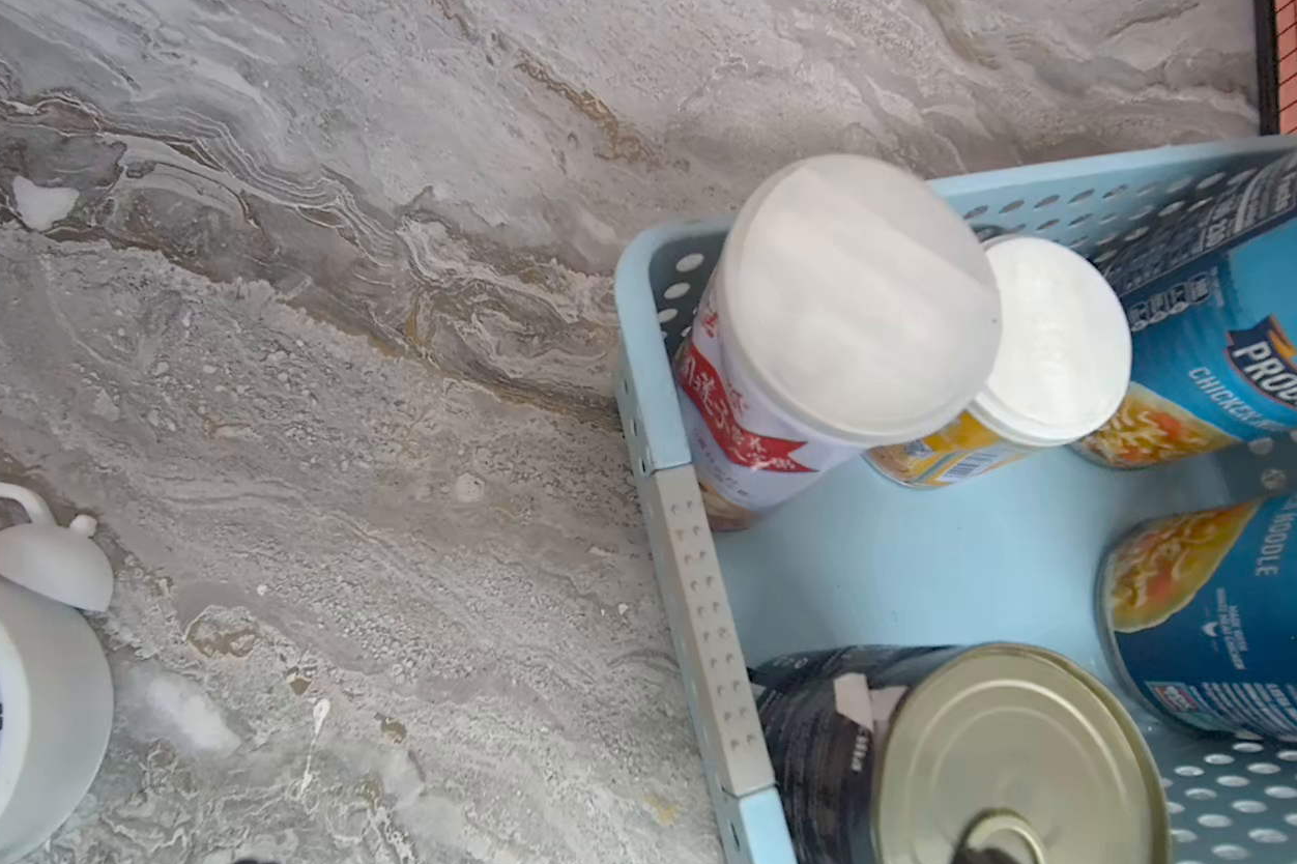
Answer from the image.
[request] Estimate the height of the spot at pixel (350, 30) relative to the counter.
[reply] 0 mm
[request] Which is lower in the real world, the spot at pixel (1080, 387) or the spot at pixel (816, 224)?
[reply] the spot at pixel (1080, 387)
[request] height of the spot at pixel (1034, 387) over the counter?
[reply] 79 mm
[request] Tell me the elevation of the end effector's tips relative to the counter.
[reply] 152 mm
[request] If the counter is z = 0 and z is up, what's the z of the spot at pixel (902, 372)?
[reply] 124 mm
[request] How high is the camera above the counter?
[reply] 254 mm
